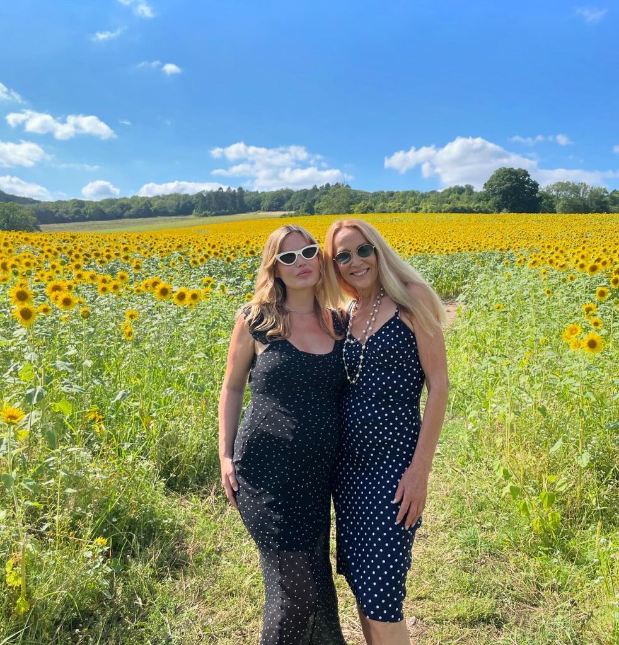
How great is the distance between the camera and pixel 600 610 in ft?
7.29

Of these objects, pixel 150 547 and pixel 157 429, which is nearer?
pixel 150 547

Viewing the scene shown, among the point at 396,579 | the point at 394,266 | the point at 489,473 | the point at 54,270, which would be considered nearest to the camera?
the point at 396,579

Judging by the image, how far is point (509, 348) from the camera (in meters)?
4.24

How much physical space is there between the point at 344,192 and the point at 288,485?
57794mm

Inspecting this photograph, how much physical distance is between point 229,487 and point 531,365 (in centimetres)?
255

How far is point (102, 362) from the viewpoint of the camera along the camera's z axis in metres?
4.22

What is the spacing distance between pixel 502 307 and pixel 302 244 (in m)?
3.43

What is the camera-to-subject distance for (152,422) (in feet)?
11.1

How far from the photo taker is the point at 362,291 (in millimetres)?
2178

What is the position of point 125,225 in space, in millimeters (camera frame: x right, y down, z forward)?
(-16340, -8631, 44969)

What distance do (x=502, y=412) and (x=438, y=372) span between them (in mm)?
1473

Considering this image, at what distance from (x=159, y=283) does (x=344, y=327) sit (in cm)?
279

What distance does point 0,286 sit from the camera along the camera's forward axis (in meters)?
5.40

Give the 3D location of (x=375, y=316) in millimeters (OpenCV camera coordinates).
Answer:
(264, -24, 2035)

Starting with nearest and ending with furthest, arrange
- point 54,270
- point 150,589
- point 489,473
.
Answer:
point 150,589
point 489,473
point 54,270

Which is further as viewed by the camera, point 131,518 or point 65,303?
point 65,303

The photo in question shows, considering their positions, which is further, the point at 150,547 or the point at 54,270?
the point at 54,270

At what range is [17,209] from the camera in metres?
27.8

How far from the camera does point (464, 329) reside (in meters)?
6.38

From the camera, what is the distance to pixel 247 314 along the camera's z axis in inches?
85.2

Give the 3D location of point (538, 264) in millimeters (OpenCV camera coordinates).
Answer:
(3740, -954, 8305)

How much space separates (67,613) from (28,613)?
17 centimetres
